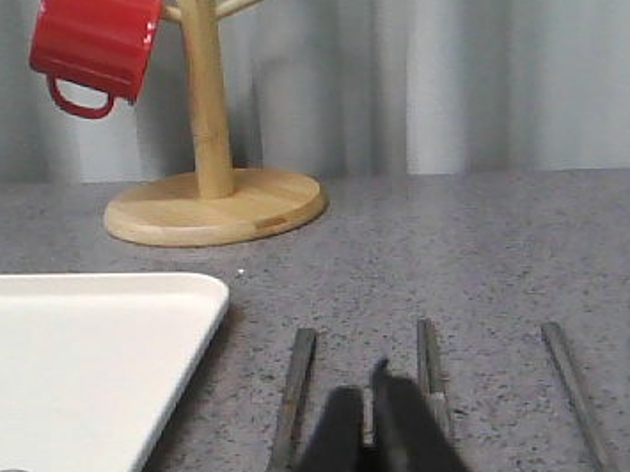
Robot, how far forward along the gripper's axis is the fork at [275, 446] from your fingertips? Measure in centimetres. I'd say 17.2 centimetres.
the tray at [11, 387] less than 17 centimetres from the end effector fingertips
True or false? False.
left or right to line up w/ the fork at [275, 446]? Should be left.
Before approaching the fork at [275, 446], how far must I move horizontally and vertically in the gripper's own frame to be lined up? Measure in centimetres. Move the gripper 3.4 centimetres left and 12.4 centimetres down.
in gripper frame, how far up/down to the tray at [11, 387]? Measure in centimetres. The gripper should go 13.3 centimetres down.
